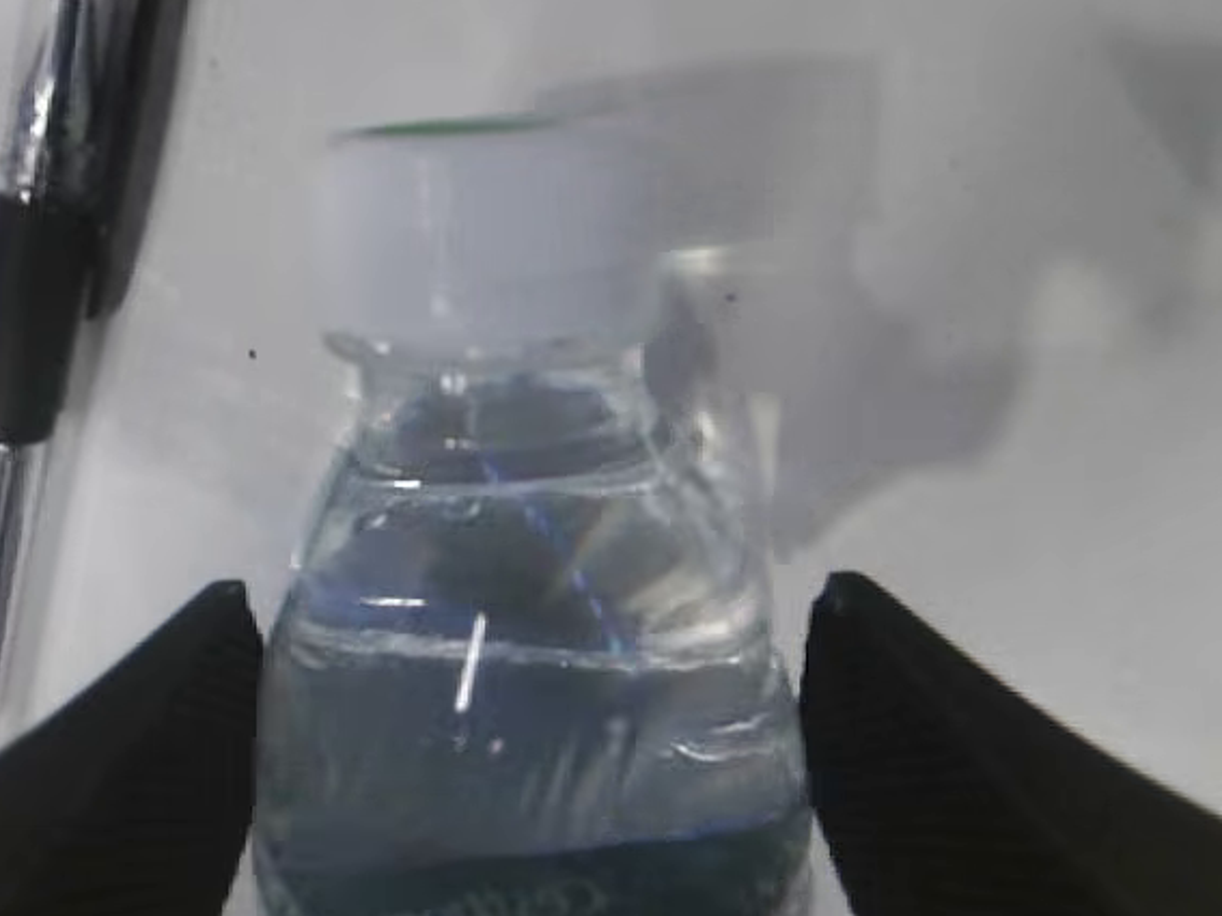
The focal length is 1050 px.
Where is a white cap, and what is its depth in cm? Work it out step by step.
Location: (501, 233)
Opposite edges: (317, 246), (654, 226)
Size in pixels = sqrt((654 - 317)**2 + (246 - 226)**2) = 338 px
Actual size ~ 4.1 cm
Depth = focal length * actual size / size in pixels = 1050 * 4.1 / 338 = 12.7 cm
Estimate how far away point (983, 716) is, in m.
0.087
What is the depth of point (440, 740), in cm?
11.6
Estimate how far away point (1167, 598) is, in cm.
14.3
